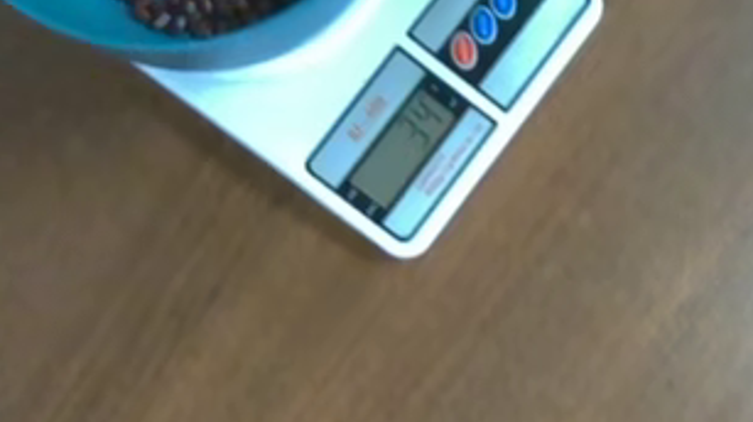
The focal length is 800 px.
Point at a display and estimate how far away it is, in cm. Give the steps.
Location: (420, 128)
Opposite edges: (369, 195), (439, 100)
Apparent size = √((439 − 369)² + (195 − 100)²) = 118 px
Physical size ≈ 5.2 cm
Distance = focal length × physical size ÷ apparent size = 800 × 5.2 ÷ 118 = 35.3 cm
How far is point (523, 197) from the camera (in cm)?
36.5
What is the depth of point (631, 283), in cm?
36.3
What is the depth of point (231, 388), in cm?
35.2
